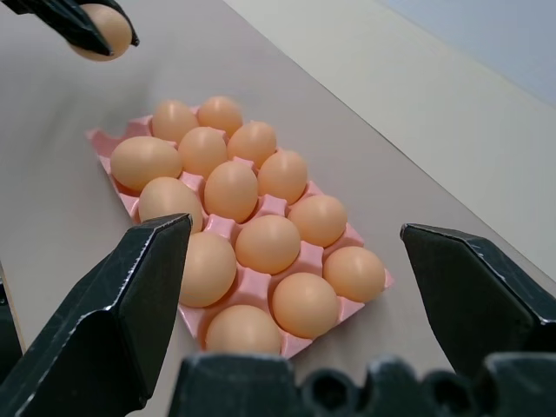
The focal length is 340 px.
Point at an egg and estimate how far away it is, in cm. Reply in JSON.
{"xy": [143, 158], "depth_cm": 24.7}
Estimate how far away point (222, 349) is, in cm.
18.1
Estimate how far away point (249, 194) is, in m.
0.25
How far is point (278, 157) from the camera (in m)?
0.28
